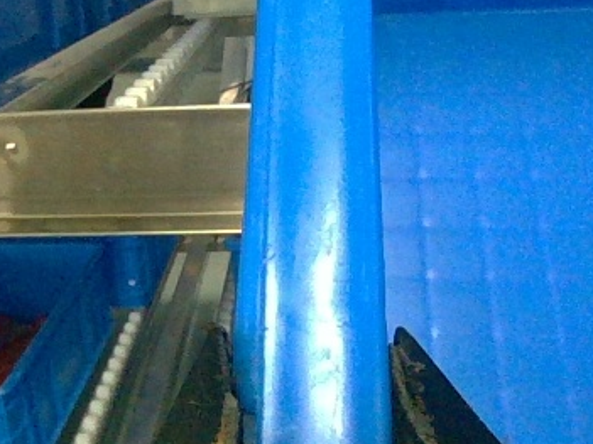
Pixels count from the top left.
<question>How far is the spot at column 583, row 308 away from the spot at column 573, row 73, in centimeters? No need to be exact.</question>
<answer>My estimate is 10 cm.</answer>
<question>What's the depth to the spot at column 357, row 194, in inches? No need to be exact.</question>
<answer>That's 4 in.</answer>
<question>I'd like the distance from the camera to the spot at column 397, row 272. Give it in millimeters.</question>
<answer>Somewhere near 242 mm.</answer>
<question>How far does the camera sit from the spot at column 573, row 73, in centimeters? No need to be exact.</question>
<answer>Estimated at 28 cm.</answer>
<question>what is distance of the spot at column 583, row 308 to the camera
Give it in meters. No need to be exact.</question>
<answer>Maybe 0.24 m.</answer>
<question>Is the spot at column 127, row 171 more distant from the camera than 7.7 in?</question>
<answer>yes</answer>
